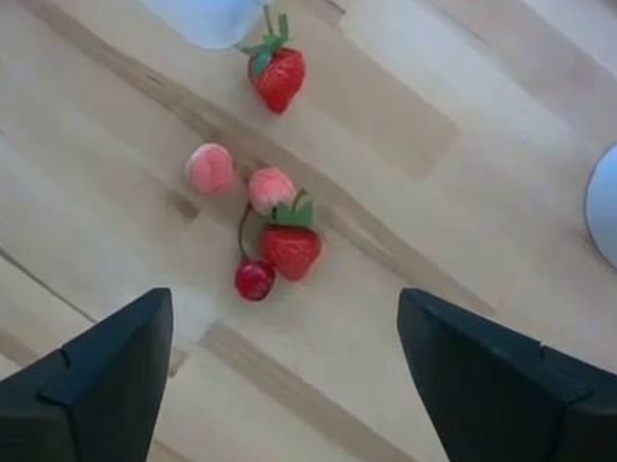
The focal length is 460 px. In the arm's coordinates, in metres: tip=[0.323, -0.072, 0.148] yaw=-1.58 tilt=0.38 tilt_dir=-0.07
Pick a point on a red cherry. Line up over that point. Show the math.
Red cherry: at (254, 275)
Spot straight below the gripper: (270, 270)
Gap right in the image: about -0.009 m
Gap up in the image: about -0.002 m
Image right, in the arm's axes = (cos(yaw), sin(yaw)) = (cos(-1.58), sin(-1.58)) = (-0.009, -1.000)
Image up, in the arm's axes = (-sin(yaw), cos(yaw)) = (1.000, -0.009)
Move = gap right * image right + gap up * image up = -0.009 * (-0.009, -1.000) + (-0.002) * (1.000, -0.009) = (-0.002, 0.009) m
Target = tip + move = (0.323, -0.072) + (-0.002, 0.009) = (0.321, -0.063) m
Length of the move = sqrt((-0.002)^2 + 0.009^2) = 0.009 m
Already lined up (within 0.02 m)? 0.009 < 0.02, so yes
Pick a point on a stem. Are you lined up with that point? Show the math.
Stem: at (248, 209)
Spot straight below the gripper: (270, 270)
Gap right in the image: about -0.012 m
Gap up in the image: about 0.035 m
Image right, in the arm's axes = (cos(yaw), sin(yaw)) = (cos(-1.58), sin(-1.58)) = (-0.009, -1.000)
Image up, in the arm's axes = (-sin(yaw), cos(yaw)) = (1.000, -0.009)
Move = gap right * image right + gap up * image up = -0.012 * (-0.009, -1.000) + 0.035 * (1.000, -0.009) = (0.035, 0.012) m
Target = tip + move = (0.323, -0.072) + (0.035, 0.012) = (0.358, -0.060) m
Length of the move = sqrt(0.035^2 + 0.012^2) = 0.037 m
Lined up (within 0.02 m)? 0.037 >= 0.02, so no
